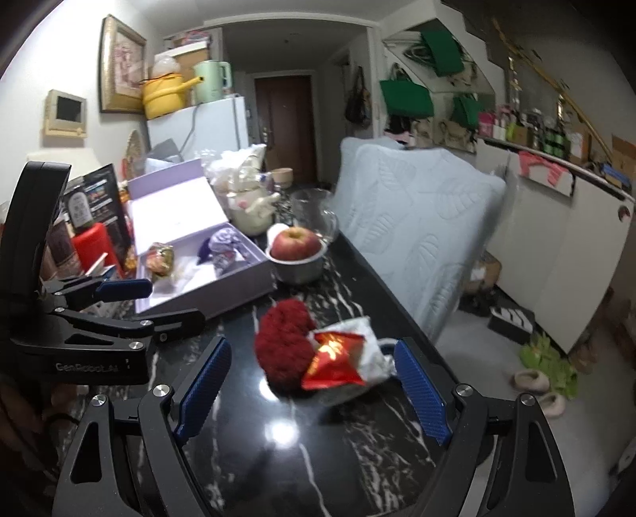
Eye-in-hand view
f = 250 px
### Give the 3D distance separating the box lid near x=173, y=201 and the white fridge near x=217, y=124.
Approximately 69.5 cm

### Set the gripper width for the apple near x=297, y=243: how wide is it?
Approximately 7.6 cm

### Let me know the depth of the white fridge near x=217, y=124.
Approximately 96.2 cm

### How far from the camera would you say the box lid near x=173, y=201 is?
Approximately 52.7 cm

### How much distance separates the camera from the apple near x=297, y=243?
Approximately 36.2 cm

